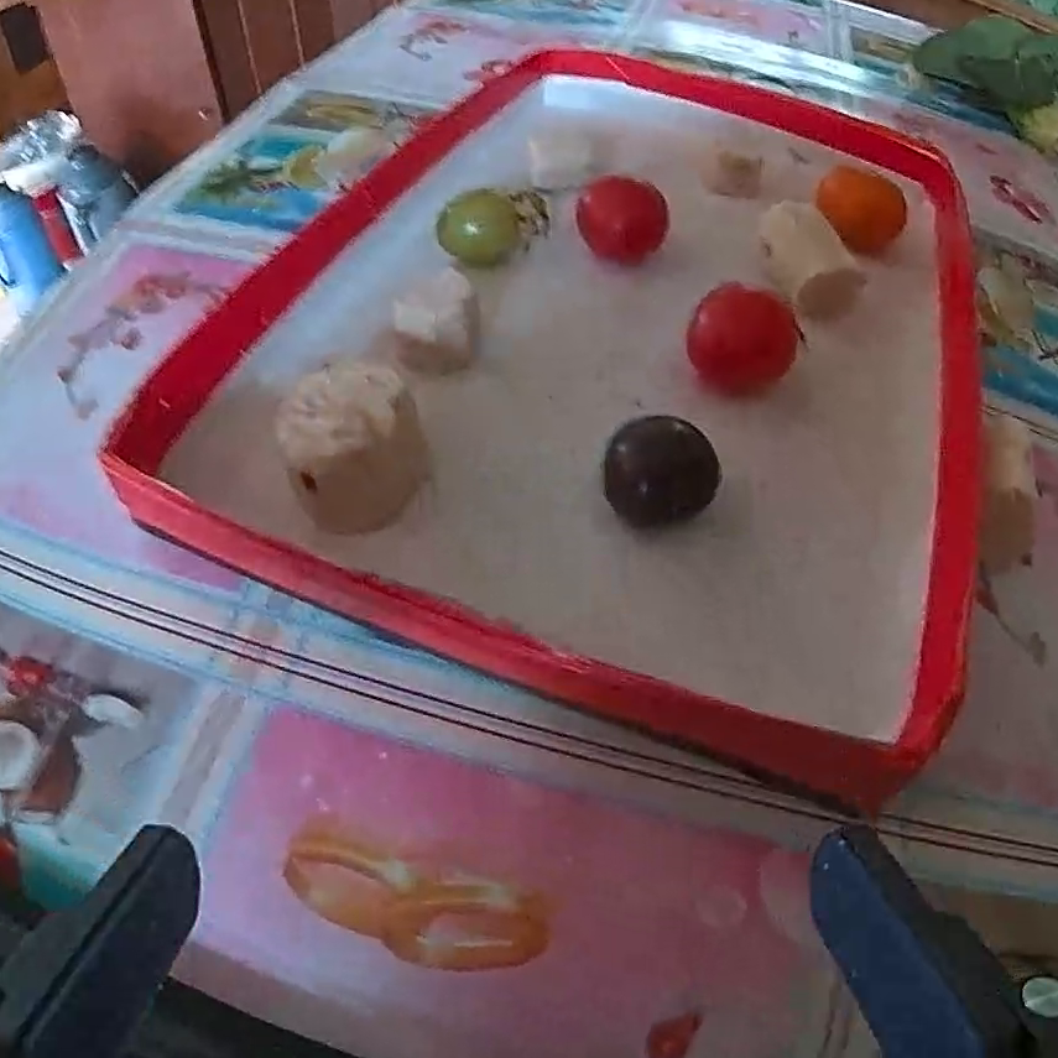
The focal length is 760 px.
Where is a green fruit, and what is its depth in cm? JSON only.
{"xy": [479, 228], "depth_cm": 22.3}
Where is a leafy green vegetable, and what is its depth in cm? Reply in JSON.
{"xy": [1009, 67], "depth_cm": 30.9}
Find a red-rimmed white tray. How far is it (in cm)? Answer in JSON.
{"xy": [514, 651], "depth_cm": 13.9}
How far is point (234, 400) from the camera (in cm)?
20.1
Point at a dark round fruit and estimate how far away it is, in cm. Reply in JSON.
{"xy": [662, 472], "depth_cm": 16.5}
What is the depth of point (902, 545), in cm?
17.8
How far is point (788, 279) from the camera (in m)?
0.21
